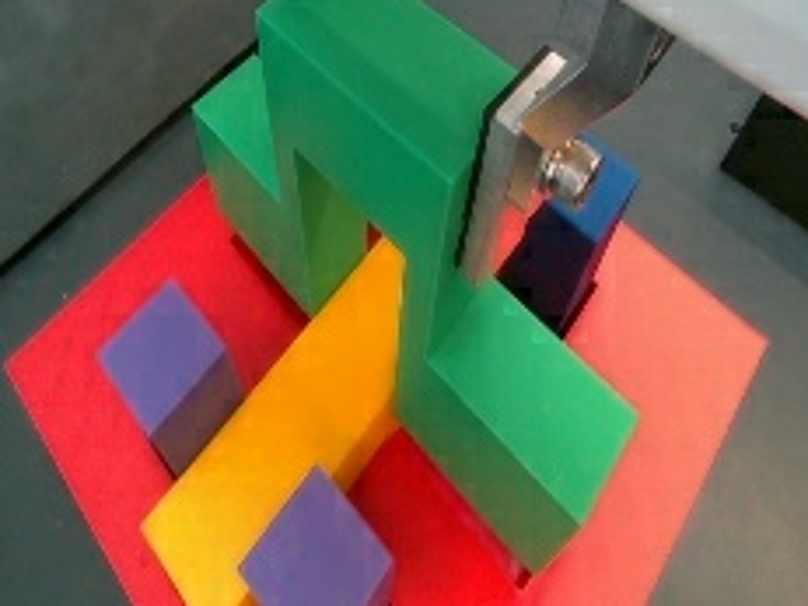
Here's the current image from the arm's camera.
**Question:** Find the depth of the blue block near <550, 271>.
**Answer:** 206 millimeters.

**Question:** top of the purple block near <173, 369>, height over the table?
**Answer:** 109 millimeters.

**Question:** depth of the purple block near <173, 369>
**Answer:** 169 millimeters.

